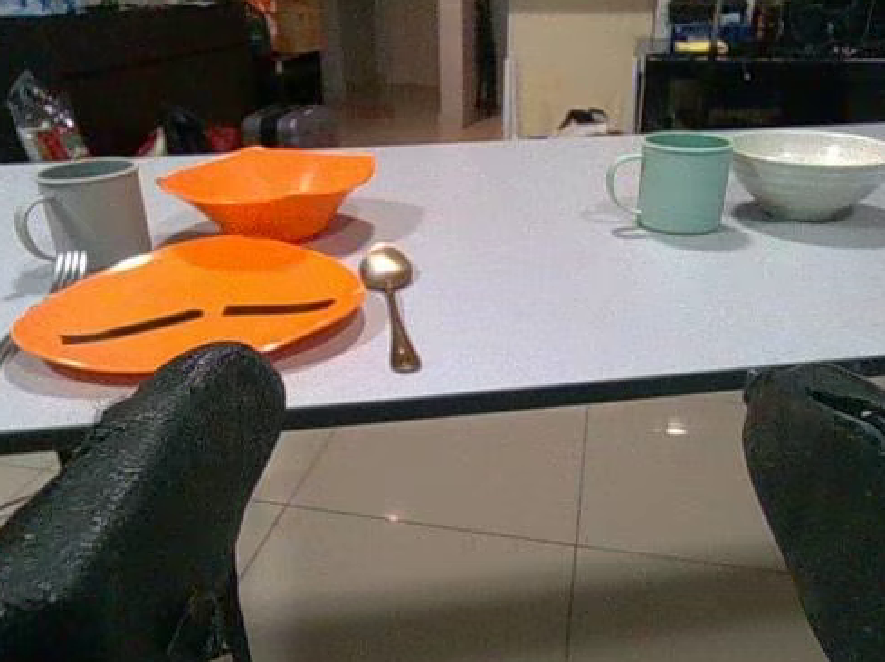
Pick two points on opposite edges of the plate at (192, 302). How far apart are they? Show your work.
Actual size ≈ 22.4 cm
Edges: (13, 335), (353, 273)
Size in the image = √((353 - 13)² + (335 - 273)²) = 346 px
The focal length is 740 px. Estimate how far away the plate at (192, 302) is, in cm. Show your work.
Depth = focal length · actual size / size in the image = 740 · 22.4 / 346 = 47.9 cm
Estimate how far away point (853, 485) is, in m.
0.075
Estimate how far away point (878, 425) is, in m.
0.074
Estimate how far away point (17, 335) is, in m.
0.459
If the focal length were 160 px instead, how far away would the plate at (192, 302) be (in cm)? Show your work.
Depth = focal length · actual size / size in the image = 160 · 22.4 / 346 = 10.4 cm
